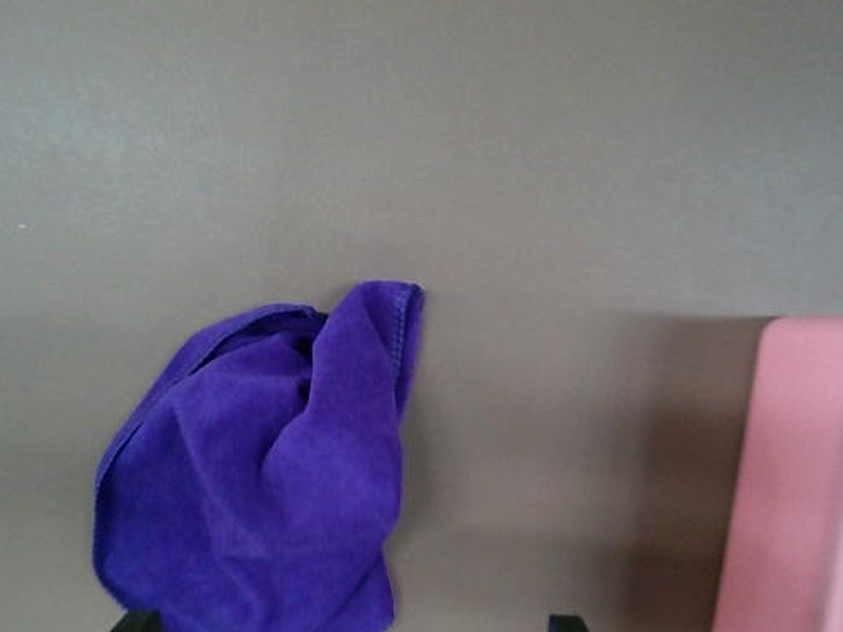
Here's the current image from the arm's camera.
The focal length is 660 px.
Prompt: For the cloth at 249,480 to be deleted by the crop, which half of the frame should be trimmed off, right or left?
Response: left

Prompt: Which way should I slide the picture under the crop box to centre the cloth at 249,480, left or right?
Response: right

